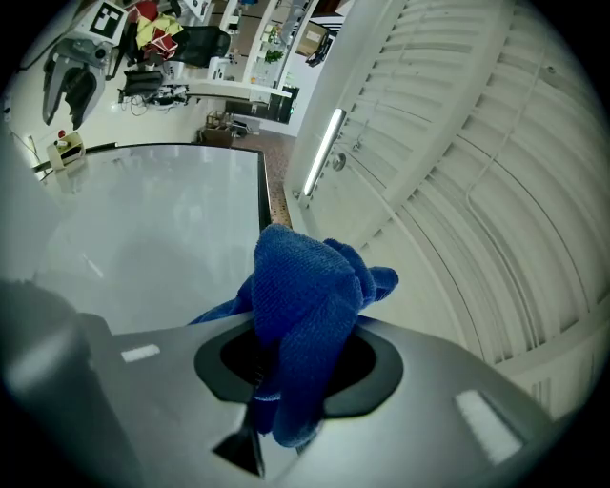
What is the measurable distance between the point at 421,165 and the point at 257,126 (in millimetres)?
5659

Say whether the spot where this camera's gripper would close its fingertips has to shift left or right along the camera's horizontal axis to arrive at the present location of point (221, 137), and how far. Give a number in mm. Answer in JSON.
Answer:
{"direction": "left", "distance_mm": 2118}

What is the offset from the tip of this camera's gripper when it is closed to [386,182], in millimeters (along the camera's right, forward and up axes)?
(879, 1185, 660)

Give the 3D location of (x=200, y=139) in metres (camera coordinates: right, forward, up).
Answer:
(-2.645, 2.905, 2.712)

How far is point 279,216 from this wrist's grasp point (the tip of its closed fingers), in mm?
2364

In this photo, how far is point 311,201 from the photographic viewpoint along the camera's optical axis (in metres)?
2.707

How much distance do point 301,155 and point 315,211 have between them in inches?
44.39

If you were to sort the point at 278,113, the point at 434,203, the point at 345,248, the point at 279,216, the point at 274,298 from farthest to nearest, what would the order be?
the point at 278,113
the point at 279,216
the point at 434,203
the point at 345,248
the point at 274,298

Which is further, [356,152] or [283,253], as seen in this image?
[356,152]

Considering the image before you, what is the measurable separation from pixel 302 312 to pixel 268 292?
2.0cm

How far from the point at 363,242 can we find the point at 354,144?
4.272 feet

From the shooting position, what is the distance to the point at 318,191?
97.09 inches

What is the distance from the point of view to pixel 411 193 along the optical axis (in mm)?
1063

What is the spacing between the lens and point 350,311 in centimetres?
6.9

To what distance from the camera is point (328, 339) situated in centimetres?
6.5

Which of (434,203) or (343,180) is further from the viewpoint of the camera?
(343,180)

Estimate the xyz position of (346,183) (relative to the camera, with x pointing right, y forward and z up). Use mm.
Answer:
(614, 1825, 790)

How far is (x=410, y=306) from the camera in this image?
3.547 ft

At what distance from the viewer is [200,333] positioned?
0.059 m

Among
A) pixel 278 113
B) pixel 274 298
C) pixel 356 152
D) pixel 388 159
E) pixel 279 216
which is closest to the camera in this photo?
pixel 274 298

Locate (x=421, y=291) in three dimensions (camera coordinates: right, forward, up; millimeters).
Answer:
(1043, 1003, -424)

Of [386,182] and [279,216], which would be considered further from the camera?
[279,216]

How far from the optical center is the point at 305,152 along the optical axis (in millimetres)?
2486

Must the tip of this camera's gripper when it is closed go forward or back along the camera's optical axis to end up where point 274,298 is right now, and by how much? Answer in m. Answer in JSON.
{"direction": "back", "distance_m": 0.037}

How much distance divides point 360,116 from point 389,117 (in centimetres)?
49.4

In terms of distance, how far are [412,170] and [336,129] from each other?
0.899 metres

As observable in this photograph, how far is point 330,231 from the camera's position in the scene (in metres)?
2.164
